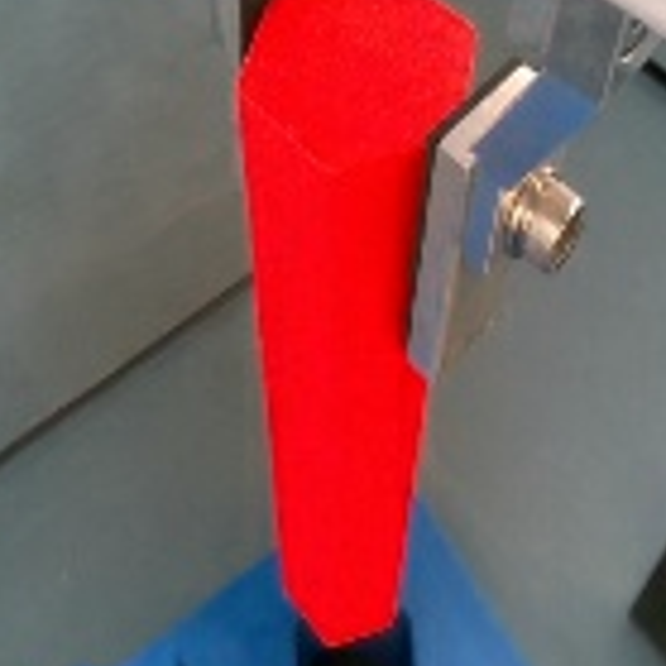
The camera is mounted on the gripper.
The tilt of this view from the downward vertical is 41°.
